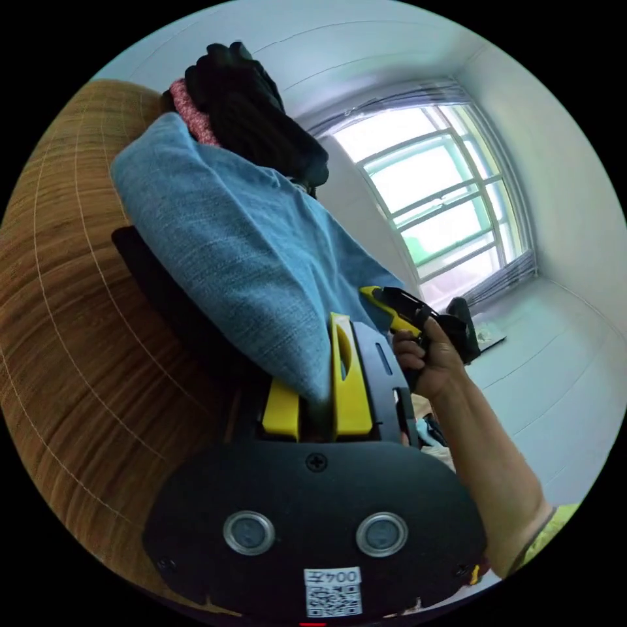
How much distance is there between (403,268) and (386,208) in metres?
0.908

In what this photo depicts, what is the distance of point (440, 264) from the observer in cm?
250.4

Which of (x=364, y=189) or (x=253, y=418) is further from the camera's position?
(x=364, y=189)

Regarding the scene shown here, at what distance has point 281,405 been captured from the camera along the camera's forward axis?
0.069 metres

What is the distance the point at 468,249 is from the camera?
2275 millimetres

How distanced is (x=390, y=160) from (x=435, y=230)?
1.234m

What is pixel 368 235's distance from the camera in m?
2.375

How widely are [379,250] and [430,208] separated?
3.461ft

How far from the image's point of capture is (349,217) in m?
2.285

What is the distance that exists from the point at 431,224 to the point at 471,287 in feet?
4.197

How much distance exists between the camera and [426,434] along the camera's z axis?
0.756 meters

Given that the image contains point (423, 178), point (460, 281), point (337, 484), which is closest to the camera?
point (337, 484)

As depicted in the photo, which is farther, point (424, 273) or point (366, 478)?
point (424, 273)

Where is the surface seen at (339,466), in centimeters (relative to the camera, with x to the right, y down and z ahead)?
(0.7, 4.4, 4.5)

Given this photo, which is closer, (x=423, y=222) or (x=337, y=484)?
(x=337, y=484)

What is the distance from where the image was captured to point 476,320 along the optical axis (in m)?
2.323

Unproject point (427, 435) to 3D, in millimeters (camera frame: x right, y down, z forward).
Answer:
(585, 606, 747)

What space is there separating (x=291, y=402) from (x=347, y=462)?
33 millimetres

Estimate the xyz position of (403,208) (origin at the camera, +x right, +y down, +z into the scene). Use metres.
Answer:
(1.255, -1.595, 2.183)

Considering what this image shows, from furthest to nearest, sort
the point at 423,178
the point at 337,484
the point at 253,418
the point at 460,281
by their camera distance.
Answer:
the point at 460,281 → the point at 423,178 → the point at 253,418 → the point at 337,484

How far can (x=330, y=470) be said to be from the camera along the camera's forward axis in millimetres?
44

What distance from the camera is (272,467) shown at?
44 mm

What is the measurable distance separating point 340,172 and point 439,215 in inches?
62.61
